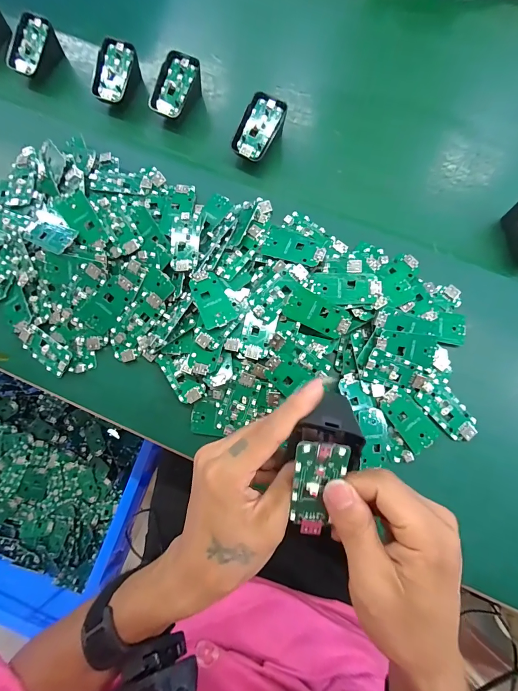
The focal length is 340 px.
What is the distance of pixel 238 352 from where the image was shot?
323 millimetres

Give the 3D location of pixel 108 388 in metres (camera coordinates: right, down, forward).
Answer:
(-0.158, 0.045, 0.350)

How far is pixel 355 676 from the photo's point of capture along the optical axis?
33.5 cm

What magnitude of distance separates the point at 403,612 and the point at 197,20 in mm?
934

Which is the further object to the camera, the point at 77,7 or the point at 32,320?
the point at 77,7

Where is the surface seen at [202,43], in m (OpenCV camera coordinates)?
(-0.115, -0.616, 0.683)

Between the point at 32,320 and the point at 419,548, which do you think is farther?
the point at 32,320

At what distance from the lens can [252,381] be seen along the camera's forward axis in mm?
318

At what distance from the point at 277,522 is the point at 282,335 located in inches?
6.42

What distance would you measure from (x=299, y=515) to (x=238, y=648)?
0.224 meters

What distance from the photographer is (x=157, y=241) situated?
0.352 m

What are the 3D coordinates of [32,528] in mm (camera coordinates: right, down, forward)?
(-429, 347, 634)

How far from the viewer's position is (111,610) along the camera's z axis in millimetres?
234

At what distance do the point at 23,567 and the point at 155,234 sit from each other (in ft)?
2.223

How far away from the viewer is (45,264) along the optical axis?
34.6 cm

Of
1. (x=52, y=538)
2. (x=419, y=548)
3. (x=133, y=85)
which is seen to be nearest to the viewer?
(x=419, y=548)

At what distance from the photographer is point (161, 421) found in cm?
33.4

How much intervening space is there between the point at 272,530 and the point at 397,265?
0.274 meters

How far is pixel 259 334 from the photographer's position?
32.7cm

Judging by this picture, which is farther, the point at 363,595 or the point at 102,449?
the point at 102,449

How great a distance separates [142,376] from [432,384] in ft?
0.956

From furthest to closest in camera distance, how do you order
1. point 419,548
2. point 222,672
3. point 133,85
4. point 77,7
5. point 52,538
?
point 52,538 > point 77,7 > point 133,85 > point 222,672 > point 419,548

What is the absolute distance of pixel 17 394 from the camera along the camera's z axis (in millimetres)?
695
